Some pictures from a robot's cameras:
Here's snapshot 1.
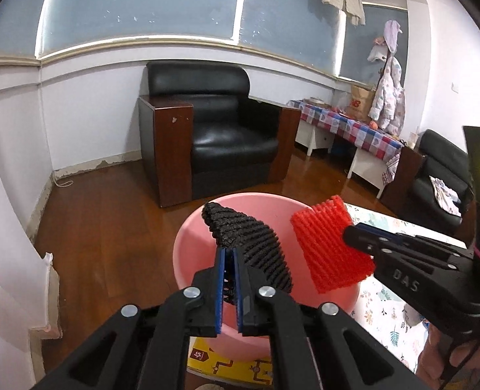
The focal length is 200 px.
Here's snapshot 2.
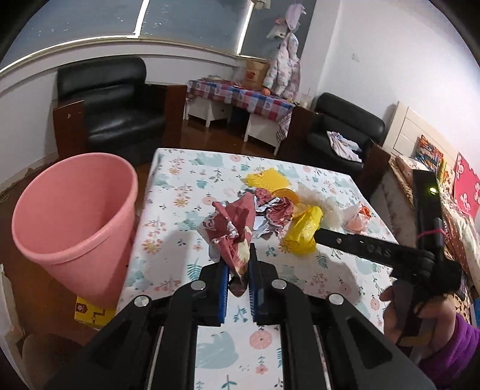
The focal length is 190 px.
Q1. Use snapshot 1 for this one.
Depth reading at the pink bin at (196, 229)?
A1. Approximately 24.8 cm.

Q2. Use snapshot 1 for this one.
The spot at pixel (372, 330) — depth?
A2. I'd say 16.2 cm.

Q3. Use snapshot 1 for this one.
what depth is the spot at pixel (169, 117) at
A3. 79.4 cm from the camera.

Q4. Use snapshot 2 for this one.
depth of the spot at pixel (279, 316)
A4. 6.2 cm, roughly.

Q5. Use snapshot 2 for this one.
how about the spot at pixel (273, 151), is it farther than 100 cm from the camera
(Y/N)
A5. Y

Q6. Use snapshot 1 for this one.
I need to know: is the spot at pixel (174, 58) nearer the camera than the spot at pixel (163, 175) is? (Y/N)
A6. N

